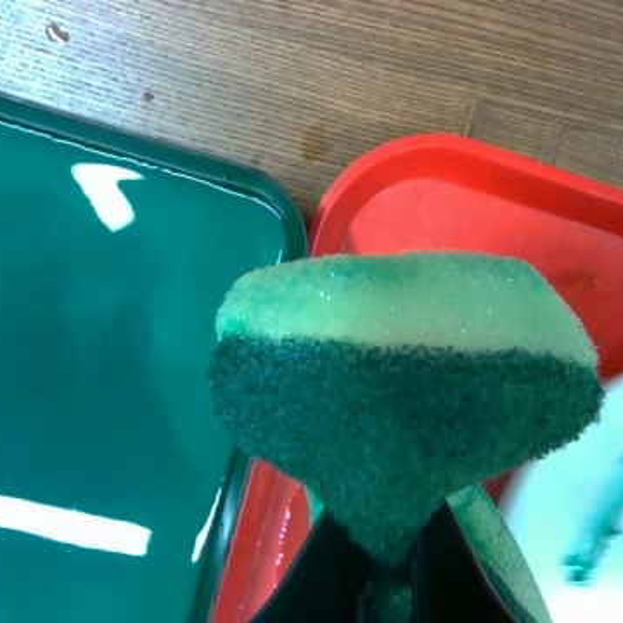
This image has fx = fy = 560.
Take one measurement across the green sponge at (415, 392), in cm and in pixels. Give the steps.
Physical span: about 3.5 cm
Endpoints: (319, 260), (479, 480)
Span in pixels = sqrt((479 - 319)^2 + (480 - 260)^2) = 272 px
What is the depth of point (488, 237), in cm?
22.2
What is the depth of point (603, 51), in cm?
21.9
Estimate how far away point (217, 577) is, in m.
0.226
